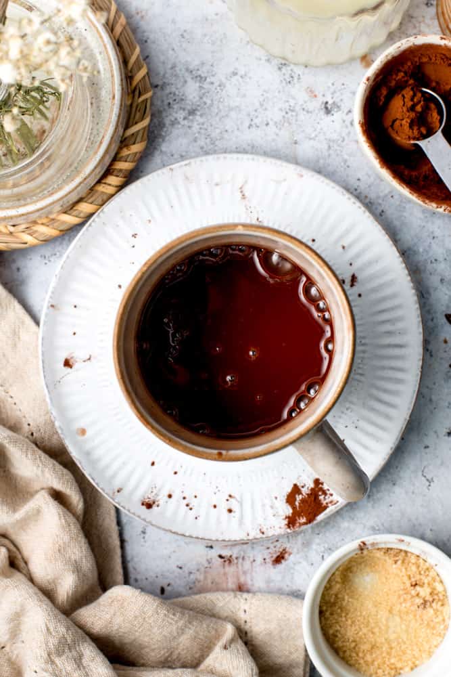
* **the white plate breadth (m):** 0.166
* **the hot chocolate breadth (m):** 0.082
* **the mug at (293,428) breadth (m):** 0.093
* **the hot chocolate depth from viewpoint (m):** 0.484
